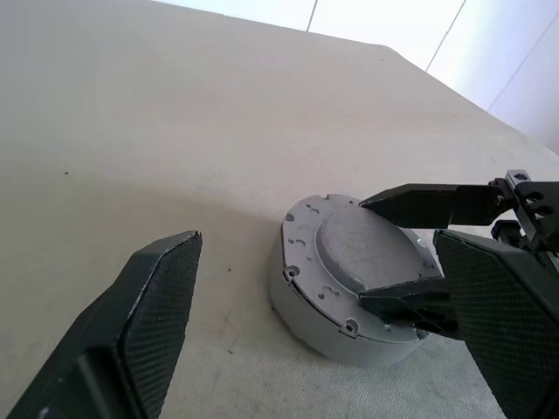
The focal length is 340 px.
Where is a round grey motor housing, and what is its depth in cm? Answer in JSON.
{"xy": [341, 250], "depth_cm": 17.2}
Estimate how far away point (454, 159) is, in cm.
40.0
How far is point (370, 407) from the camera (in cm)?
15.8
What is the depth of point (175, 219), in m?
0.212
